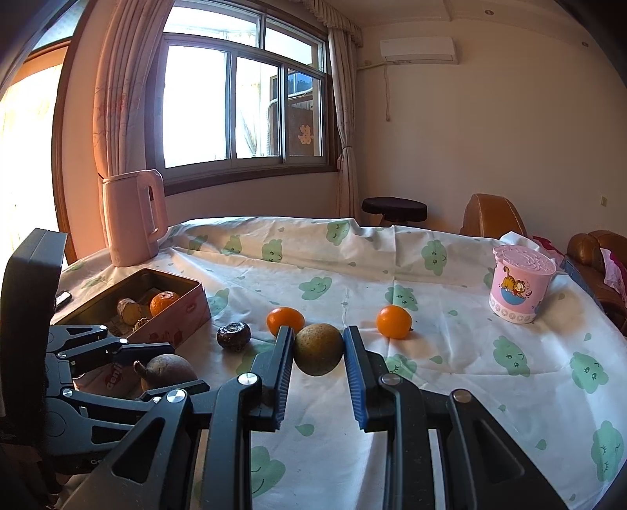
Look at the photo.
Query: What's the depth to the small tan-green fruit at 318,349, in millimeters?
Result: About 107 millimeters
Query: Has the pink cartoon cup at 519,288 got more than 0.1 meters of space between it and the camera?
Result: Yep
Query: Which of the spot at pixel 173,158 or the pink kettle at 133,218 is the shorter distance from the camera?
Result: The pink kettle at 133,218
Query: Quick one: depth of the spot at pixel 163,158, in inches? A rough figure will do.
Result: About 41 inches
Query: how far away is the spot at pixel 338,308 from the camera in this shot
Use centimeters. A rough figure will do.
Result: About 30 centimeters
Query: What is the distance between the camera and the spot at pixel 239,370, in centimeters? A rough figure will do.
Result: About 21 centimeters
